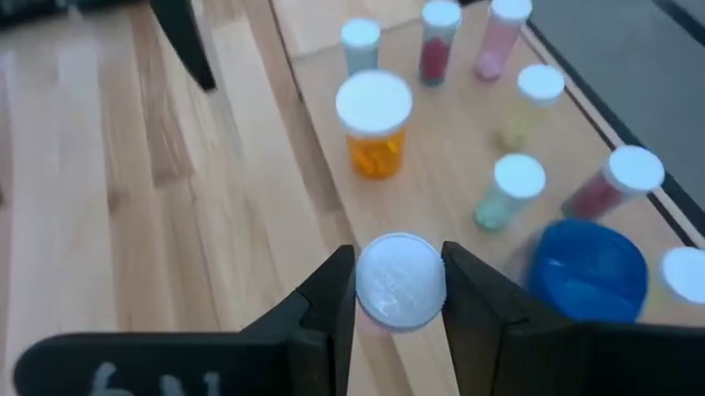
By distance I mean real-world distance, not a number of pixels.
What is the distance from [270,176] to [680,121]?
153.6 centimetres

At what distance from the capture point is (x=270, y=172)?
0.326m

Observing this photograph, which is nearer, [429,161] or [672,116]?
[429,161]

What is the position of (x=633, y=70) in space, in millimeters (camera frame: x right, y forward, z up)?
(1054, 1339, 492)

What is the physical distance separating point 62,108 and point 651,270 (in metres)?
0.542

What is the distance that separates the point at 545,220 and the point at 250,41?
34.9 cm

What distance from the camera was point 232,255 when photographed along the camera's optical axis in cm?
29.5

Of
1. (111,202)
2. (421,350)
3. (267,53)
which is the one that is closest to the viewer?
(421,350)

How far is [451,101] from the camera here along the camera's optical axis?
0.287 m

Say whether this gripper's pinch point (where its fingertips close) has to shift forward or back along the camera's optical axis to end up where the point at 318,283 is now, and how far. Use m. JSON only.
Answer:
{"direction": "back", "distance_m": 0.031}

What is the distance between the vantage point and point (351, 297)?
8.8 centimetres

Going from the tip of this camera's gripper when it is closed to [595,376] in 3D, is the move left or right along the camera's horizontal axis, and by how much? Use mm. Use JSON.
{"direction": "right", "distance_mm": 17}

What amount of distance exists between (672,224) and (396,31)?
259 millimetres

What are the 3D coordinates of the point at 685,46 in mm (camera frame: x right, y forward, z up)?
(1278, 1373, 597)

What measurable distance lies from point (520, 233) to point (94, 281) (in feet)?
1.108

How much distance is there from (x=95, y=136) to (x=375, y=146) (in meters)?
0.310

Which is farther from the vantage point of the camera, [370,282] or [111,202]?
[111,202]

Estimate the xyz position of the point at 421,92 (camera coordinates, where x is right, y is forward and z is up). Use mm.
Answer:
(53, 292, 88)

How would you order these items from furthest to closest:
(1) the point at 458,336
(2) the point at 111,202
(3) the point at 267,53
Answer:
(3) the point at 267,53 → (2) the point at 111,202 → (1) the point at 458,336

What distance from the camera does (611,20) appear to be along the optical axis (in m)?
1.457

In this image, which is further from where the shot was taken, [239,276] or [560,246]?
[239,276]

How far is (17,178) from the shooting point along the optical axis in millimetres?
344

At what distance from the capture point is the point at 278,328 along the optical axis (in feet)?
0.194

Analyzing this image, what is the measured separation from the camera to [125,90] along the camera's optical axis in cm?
38.0

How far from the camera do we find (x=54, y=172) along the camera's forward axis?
34.4 centimetres

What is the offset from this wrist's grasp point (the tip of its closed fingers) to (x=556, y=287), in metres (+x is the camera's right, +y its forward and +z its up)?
(0.069, 0.032, -0.017)

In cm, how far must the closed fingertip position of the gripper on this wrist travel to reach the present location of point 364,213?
14.4
